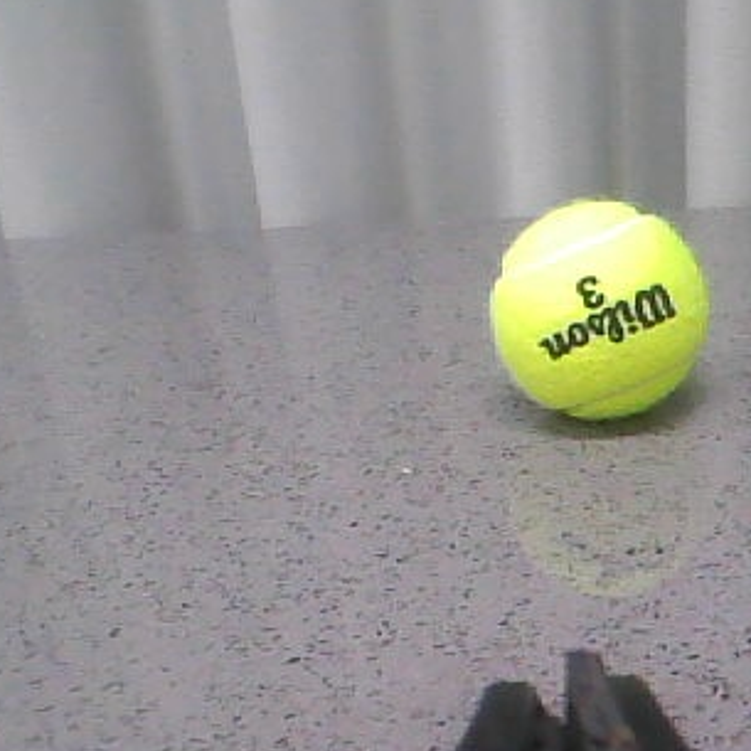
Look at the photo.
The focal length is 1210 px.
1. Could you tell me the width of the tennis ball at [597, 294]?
approximately 6.0 centimeters
